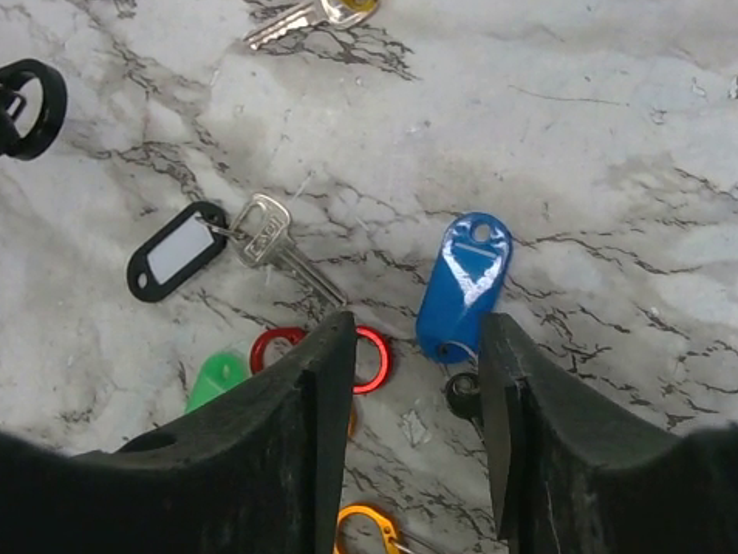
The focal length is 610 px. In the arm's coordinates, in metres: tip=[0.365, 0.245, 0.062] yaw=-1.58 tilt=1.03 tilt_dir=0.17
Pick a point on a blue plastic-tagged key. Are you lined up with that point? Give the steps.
Blue plastic-tagged key: pixel (477, 246)
Going straight down, the gripper lands at: (459, 323)
Gap right in the picture ≈ 0.006 m
Gap up in the picture ≈ 0.024 m
Picture right, in the arm's axes = (cos(yaw), sin(yaw)) = (cos(-1.58), sin(-1.58)) = (-0.009, -1.000)
Picture up, in the arm's axes = (-sin(yaw), cos(yaw)) = (1.000, -0.009)
Move = gap right × picture right + gap up × picture up = 0.006 × (-0.009, -1.000) + 0.024 × (1.000, -0.009) = (0.024, -0.006) m
Goal = tip + move = (0.365, 0.245) + (0.024, -0.006) = (0.389, 0.239) m
Length of the move = √(0.024² + (-0.006)²) = 0.025 m
Lined up (within 0.02 m)? 0.025 ≥ 0.02, so no
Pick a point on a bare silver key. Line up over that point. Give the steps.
Bare silver key: pixel (266, 245)
Going straight down, the gripper lands at: (459, 323)
Gap right in the picture ≈ -0.071 m
Gap up in the picture ≈ 0.027 m
Picture right, in the arm's axes = (cos(yaw), sin(yaw)) = (cos(-1.58), sin(-1.58)) = (-0.009, -1.000)
Picture up, in the arm's axes = (-sin(yaw), cos(yaw)) = (1.000, -0.009)
Move = gap right × picture right + gap up × picture up = -0.071 × (-0.009, -1.000) + 0.027 × (1.000, -0.009) = (0.028, 0.071) m
Goal = tip + move = (0.365, 0.245) + (0.028, 0.071) = (0.393, 0.316) m
Length of the move = √(0.028² + 0.071²) = 0.076 m
Lined up to begin with (within 0.02 m)? 0.076 ≥ 0.02, so no
